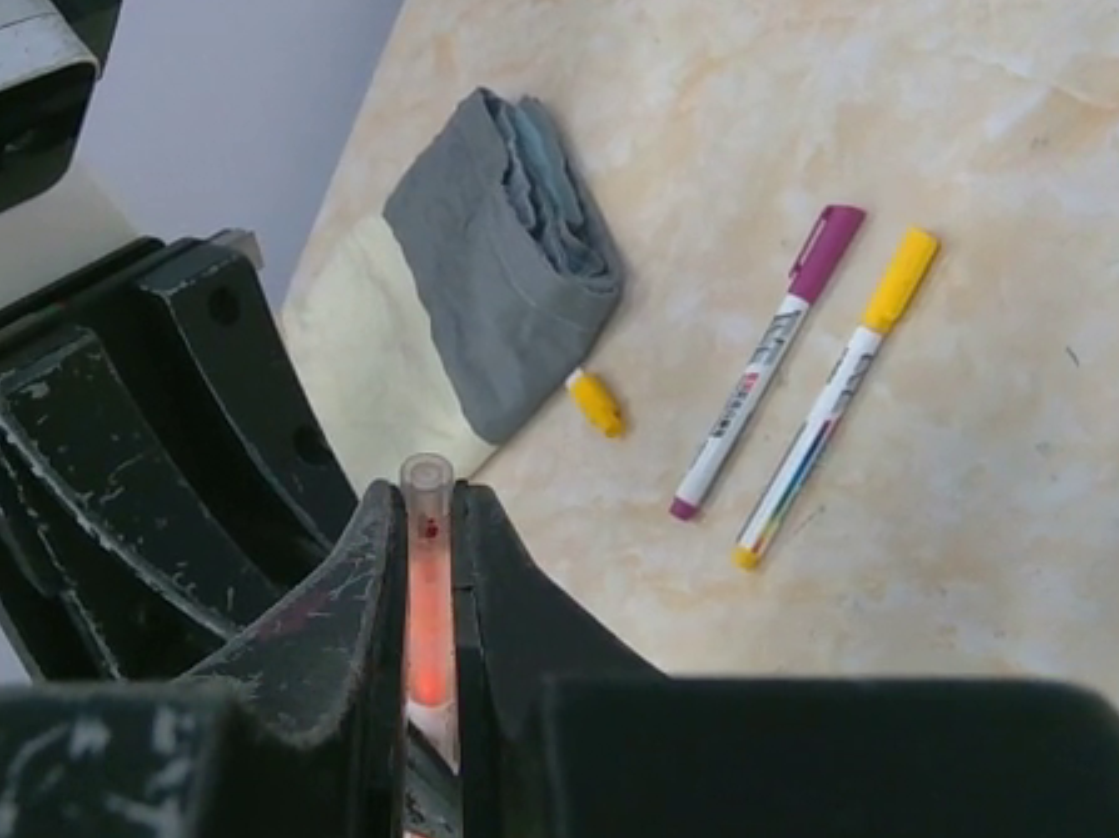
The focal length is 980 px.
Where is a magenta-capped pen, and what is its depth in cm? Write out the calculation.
Location: (834, 228)
Opposite edges: (674, 513), (847, 206)
Apparent span = √((847 − 674)² + (513 − 206)²) = 352 px
Physical span ≈ 13.9 cm
Distance from the camera = focal length × physical span / apparent span = 980 × 13.9 / 352 = 38.7 cm
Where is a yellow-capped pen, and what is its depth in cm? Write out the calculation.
Location: (907, 271)
Opposite edges: (743, 566), (927, 233)
Apparent span = √((927 − 743)² + (566 − 233)²) = 380 px
Physical span ≈ 13.8 cm
Distance from the camera = focal length × physical span / apparent span = 980 × 13.8 / 380 = 35.6 cm
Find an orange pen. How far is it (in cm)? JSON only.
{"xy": [424, 479], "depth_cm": 14.1}
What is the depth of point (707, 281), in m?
0.438
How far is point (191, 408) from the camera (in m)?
0.193
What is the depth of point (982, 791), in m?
0.032
